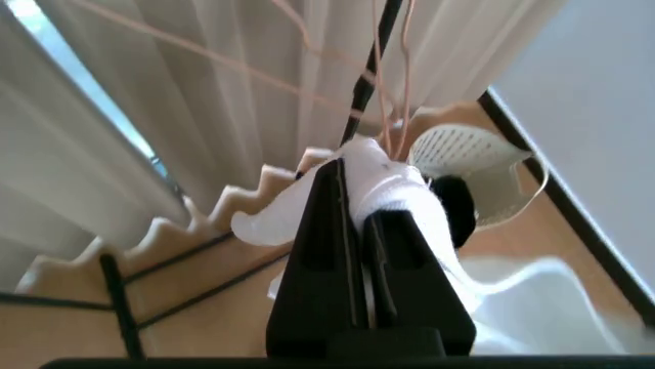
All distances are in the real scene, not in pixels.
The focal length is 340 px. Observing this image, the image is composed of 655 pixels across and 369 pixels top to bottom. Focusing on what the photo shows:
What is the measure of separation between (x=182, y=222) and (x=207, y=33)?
79.6 centimetres

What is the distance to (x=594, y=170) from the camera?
4.172 ft

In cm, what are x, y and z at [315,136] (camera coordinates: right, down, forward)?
(-3.7, -18.1, 130.0)

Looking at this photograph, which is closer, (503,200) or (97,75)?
(97,75)

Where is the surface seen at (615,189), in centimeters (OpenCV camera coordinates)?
(106.9, 2.0, 122.8)

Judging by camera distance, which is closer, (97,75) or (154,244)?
(97,75)

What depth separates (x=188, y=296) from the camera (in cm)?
116.0

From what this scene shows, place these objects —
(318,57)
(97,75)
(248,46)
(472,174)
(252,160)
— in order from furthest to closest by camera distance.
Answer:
(472,174)
(252,160)
(318,57)
(248,46)
(97,75)

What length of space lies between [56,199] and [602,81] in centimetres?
164.3

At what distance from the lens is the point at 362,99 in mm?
607

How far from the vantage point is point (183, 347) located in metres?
1.100

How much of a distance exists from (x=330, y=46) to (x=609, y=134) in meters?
1.049

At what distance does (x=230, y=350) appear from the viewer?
1.112 meters

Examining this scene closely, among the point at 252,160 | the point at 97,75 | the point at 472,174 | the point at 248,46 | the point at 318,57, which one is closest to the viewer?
the point at 97,75

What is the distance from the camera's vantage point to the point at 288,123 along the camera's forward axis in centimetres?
103.0

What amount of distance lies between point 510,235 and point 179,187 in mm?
1281

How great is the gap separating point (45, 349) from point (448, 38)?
1.602m

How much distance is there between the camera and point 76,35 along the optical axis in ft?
1.564

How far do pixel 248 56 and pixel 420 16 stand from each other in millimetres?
462

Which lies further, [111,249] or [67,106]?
[111,249]

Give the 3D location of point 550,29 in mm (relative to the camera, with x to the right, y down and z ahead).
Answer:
(816, -561, 1212)

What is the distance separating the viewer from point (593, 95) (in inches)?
46.26

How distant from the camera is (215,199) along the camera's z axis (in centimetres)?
123.5
